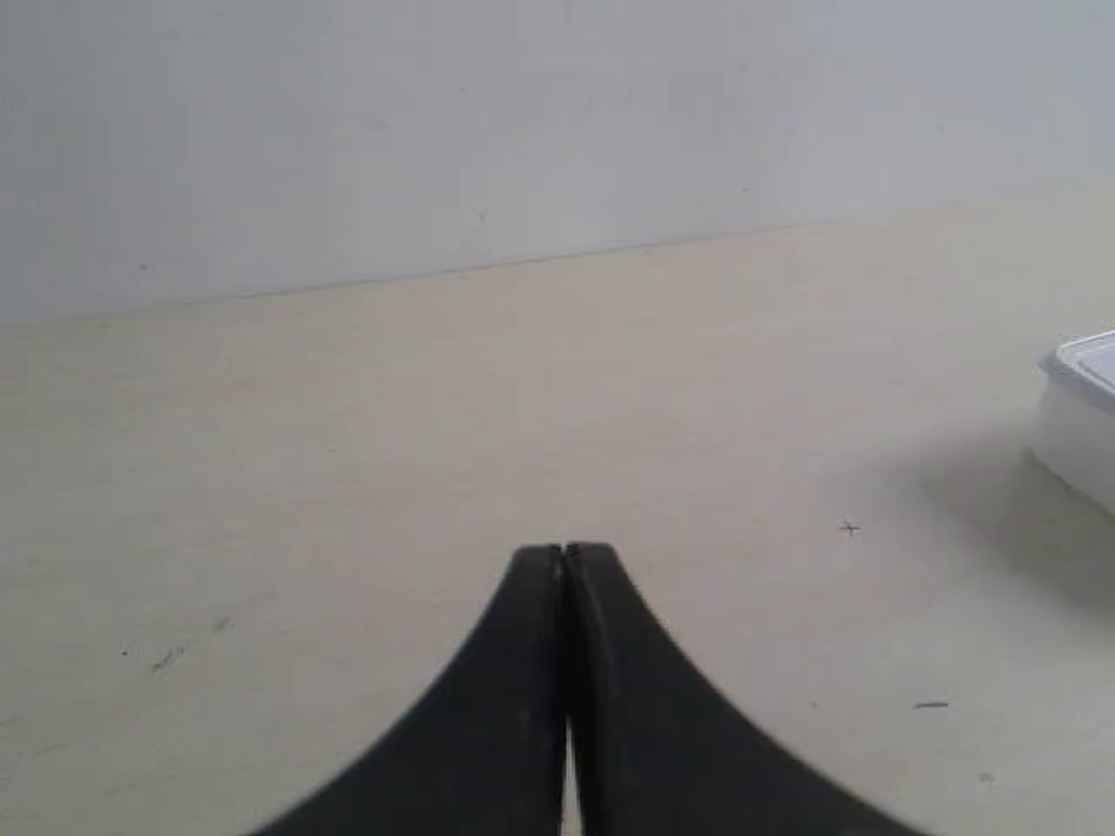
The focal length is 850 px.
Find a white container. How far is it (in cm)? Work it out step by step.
Pixel: (1074, 443)
Endpoints: (1074, 342), (1074, 486)
Apparent size = 486 - 342 = 144 px
Actual size: about 7.7 cm
Distance from the camera = focal length * actual size / apparent size = 850 * 7.7 / 144 = 45.5 cm
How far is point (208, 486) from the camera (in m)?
0.46
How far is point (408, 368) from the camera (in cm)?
56.9
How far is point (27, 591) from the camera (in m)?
0.39
